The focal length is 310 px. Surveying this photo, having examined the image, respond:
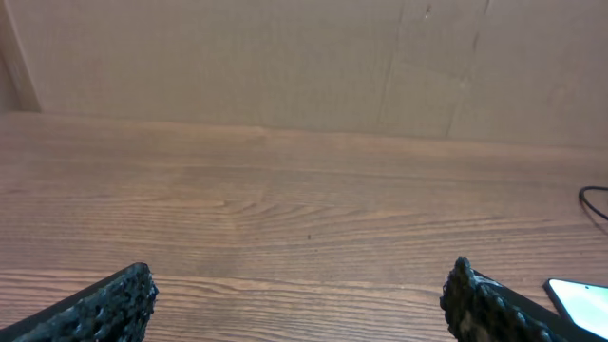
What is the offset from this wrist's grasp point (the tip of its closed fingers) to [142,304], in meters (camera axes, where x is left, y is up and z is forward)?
(0.046, -0.005, -0.006)

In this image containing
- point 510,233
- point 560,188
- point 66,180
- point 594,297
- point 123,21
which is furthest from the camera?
point 123,21

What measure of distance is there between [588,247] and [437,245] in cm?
19.3

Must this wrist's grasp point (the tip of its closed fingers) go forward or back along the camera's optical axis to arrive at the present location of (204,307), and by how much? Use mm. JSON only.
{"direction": "forward", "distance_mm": 173}

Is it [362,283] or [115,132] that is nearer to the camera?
[362,283]

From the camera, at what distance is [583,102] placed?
60.0cm

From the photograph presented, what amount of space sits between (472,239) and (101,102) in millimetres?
686

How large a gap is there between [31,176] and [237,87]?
342 mm

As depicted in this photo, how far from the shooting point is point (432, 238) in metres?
0.366

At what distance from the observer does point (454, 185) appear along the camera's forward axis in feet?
1.562

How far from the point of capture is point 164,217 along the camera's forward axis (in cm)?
36.7

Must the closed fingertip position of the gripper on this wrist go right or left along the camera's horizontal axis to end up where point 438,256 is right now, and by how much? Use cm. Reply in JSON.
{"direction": "right", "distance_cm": 15.0}

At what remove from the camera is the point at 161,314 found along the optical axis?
0.260m

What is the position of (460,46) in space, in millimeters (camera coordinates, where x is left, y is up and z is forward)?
(-280, 226, 552)

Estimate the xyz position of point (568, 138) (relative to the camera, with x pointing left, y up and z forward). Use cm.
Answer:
(-55.0, 6.9, 63.6)

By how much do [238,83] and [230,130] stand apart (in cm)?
9.1

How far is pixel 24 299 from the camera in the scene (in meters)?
0.263

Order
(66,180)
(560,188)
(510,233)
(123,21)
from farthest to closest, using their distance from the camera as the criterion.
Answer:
(123,21) → (560,188) → (66,180) → (510,233)

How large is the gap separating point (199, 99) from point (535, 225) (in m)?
0.586

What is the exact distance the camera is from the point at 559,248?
0.367 metres

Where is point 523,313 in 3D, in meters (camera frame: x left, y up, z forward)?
(-0.048, -0.031, 0.067)

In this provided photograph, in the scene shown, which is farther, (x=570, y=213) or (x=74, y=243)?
(x=570, y=213)

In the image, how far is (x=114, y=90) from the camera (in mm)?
595

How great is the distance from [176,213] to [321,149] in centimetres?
27.0

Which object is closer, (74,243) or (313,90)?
(74,243)

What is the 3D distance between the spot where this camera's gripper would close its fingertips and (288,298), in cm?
20.6

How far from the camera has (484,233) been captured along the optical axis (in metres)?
0.382
